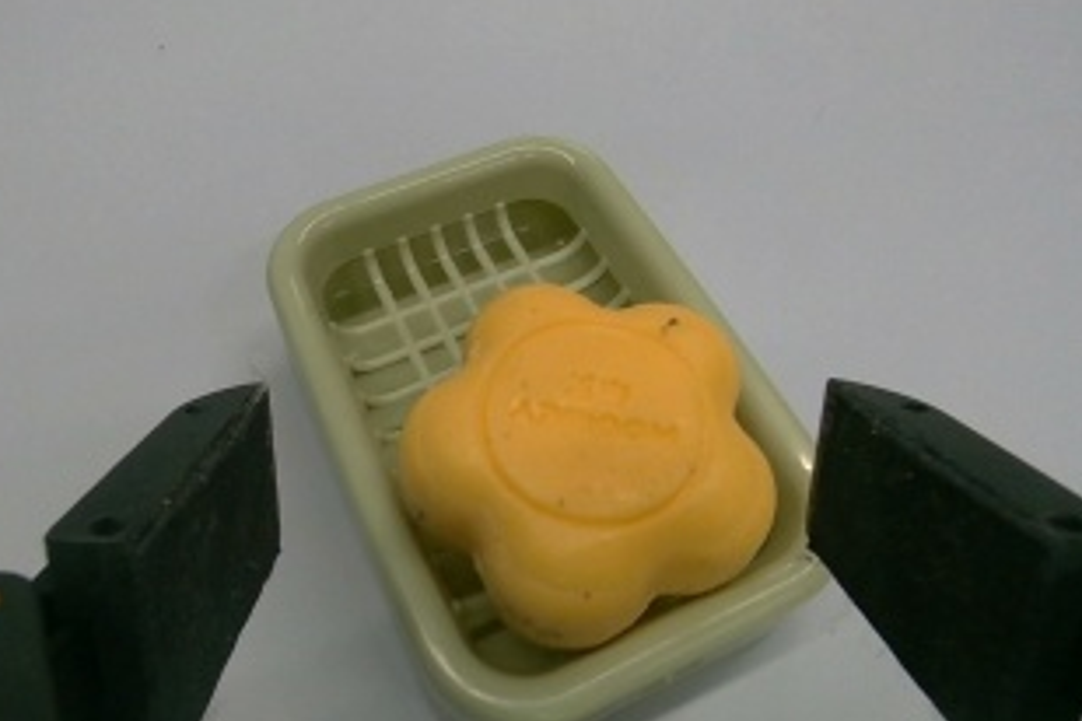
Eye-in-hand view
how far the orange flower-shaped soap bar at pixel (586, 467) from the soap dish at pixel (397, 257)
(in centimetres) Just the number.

8.5

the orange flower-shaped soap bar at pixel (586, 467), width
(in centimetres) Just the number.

6.1

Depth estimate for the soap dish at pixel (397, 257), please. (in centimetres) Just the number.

18.5

